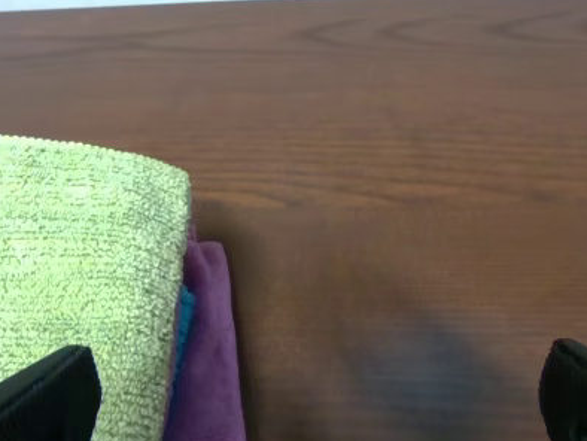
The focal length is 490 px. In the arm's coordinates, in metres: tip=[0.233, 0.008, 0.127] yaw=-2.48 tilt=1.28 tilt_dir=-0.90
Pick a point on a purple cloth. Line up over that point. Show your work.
Purple cloth: pixel (206, 438)
Where the gripper would land: below the image
Gap right in the image ≈ -0.046 m
Gap up in the image ≈ 0.030 m
Image right, in the arm's axes = (cos(yaw), sin(yaw)) = (cos(-2.48), sin(-2.48)) = (-0.789, -0.614)
Image up, in the arm's axes = (-sin(yaw), cos(yaw)) = (0.614, -0.789)
Move = gap right × image right + gap up × image up = -0.046 × (-0.789, -0.614) + 0.030 × (0.614, -0.789) = (0.055, 0.005) m
Goal = tip + move = (0.233, 0.008) + (0.055, 0.005) = (0.288, 0.013) m
Length of the move = √(0.055² + 0.005²) = 0.055 m
Lined up before moving (within 0.02 m)? 0.055 ≥ 0.02, so no
